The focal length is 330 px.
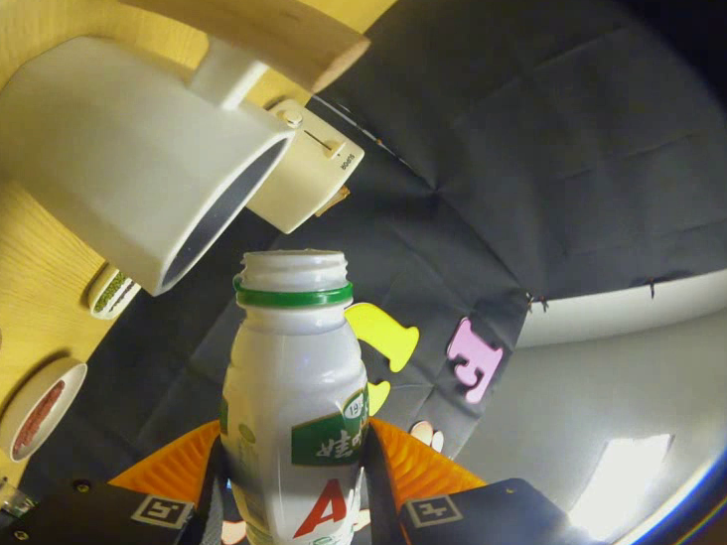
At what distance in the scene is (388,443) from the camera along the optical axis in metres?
0.11

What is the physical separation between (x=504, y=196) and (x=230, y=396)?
1.30 metres

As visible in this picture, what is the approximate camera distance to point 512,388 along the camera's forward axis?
2.31 metres

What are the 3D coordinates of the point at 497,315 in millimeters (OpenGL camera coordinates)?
(626, -212, -1413)

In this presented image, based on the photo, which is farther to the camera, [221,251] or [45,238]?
[221,251]

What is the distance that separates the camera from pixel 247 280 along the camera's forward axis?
98 mm

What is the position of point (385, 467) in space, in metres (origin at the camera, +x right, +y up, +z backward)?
(0.011, -0.075, -0.093)

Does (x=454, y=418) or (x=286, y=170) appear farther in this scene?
(x=454, y=418)

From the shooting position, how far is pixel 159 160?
5.9 centimetres

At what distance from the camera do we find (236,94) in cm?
6.6

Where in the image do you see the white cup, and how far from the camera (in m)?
(125, 156), 0.056 m

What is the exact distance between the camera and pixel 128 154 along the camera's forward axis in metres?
0.06

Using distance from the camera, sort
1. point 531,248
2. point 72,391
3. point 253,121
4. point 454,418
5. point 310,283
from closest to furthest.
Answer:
point 253,121 → point 310,283 → point 72,391 → point 454,418 → point 531,248

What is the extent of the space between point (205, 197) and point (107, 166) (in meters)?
0.03

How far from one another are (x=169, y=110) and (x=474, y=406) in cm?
145.3

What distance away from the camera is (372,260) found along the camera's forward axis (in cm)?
103.7

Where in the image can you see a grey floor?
(653, 369)

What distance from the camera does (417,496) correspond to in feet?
0.24

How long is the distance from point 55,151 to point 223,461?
5.36 inches

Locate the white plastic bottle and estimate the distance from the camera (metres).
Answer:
[295,398], 0.091 metres
